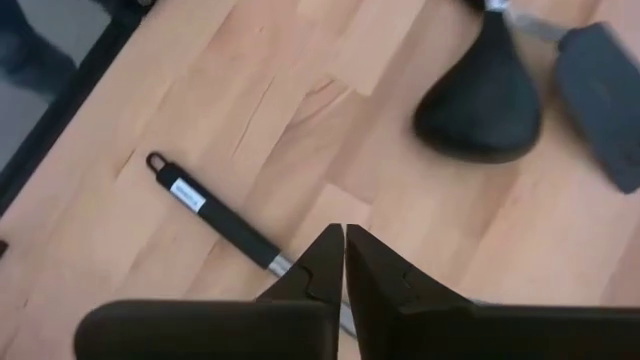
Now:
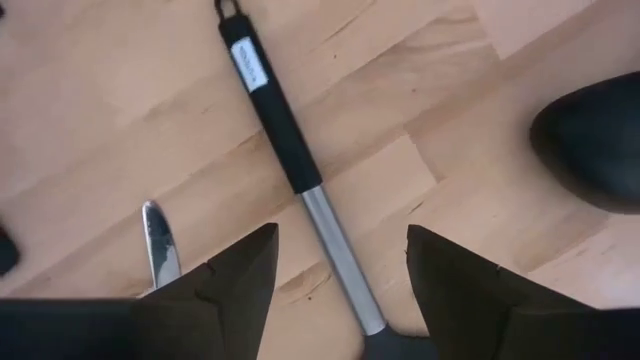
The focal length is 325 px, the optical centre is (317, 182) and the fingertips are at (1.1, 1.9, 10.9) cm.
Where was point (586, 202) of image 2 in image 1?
[490, 163]
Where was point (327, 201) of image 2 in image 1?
[291, 262]
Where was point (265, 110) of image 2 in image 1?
[214, 221]
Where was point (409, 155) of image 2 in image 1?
[339, 196]
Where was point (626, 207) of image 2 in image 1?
[519, 152]
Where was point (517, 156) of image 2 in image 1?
[420, 154]
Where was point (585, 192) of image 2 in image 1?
[482, 157]
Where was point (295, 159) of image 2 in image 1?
[252, 246]
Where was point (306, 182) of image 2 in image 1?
[267, 258]
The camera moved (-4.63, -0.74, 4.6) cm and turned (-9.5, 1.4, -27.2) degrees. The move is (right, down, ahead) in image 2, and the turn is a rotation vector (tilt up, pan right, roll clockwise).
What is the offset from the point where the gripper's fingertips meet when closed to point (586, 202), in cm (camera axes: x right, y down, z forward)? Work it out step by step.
Match in image 1: (490, 163)
Lens distortion: small
Without the rotation = (490, 163) rotated by (9.5, -1.4, 27.2) degrees = (483, 190)
Disparity in x = 483 − 586 = -103 px
Pixels from centre = 483 − 317 = 166 px
Depth = (focal length × move right − pixels from centre × move ahead) ÷ disparity = (325 × (-4.63) − 166 × 4.6) ÷ (-103) = (-1504.75 − 763.6) ÷ (-103) = -2268.35 ÷ (-103) = 22.0 cm
Right of the camera ≈ 18.5 cm
Down from the camera ≈ 1.4 cm
From the fingertips = (right, down, depth) − fingertips = (18.5, 1.4, 22.0) − (1.1, 1.9, 10.9) = (17.4, -0.5, 11.1) cm
Is that point where the fingertips would close? no
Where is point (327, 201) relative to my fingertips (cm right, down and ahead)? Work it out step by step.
Match in image 1: (291, 262)
Lens distortion: small
Without the rotation = (291, 262) rotated by (9.5, -1.4, 27.2) degrees = (263, 187)
Disparity in x = 263 − 327 = -64 px
Pixels from centre = 263 − 317 = -54 px
Depth = (focal length × move right − pixels from centre × move ahead) ÷ disparity = (325 × (-4.63) − (-54) × 4.6) ÷ (-64) = (-1504.75 − (-248.4)) ÷ (-64) = -1256.35 ÷ (-64) = 19.6 cm
Right of the camera = (x − centre x) × depth ÷ focal length = (327 − 317) × 19.6 ÷ 325 = 0.6 cm
Down from the camera = (y − centre y) × depth ÷ focal length = (201 − 182) × 19.6 ÷ 325 = 1.1 cm
From the fingertips = (right, down, depth) − fingertips = (0.6, 1.1, 19.6) − (1.1, 1.9, 10.9) = (-0.5, -0.8, 8.7) cm
Is that point where the fingertips would close? no
